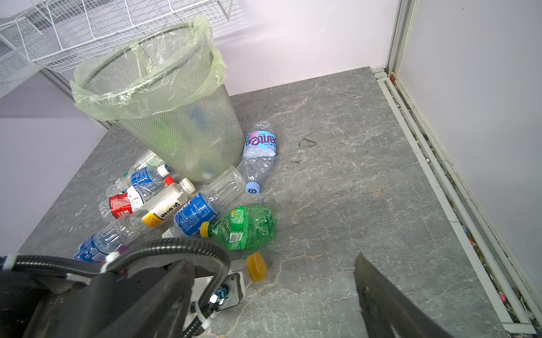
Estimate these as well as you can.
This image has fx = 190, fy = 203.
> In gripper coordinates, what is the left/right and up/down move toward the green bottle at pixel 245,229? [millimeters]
Left by 54 mm, then down by 200 mm
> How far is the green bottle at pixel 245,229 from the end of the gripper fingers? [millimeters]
308 mm
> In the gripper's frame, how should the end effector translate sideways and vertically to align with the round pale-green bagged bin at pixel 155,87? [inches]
Left by 7.0 in, then up by 2.1 in
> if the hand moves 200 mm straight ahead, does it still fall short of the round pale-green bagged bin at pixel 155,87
Yes
